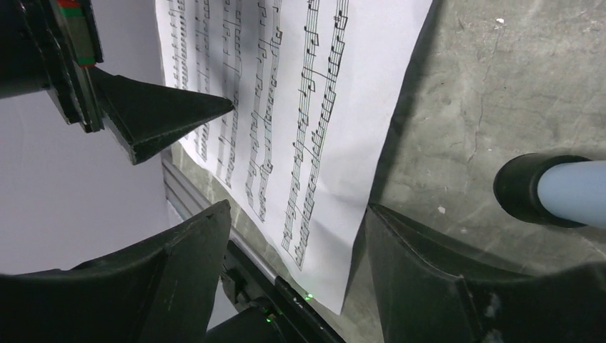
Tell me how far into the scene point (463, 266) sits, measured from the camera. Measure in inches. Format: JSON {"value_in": 2.9}
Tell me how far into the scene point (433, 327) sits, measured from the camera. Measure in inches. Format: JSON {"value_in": 2.6}
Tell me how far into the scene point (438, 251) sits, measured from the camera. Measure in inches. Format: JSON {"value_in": 3.4}
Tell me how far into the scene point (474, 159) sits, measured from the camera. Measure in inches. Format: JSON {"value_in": 4.3}
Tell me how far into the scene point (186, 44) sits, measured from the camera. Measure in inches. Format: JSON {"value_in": 11.0}
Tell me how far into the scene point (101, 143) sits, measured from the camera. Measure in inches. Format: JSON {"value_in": 14.9}
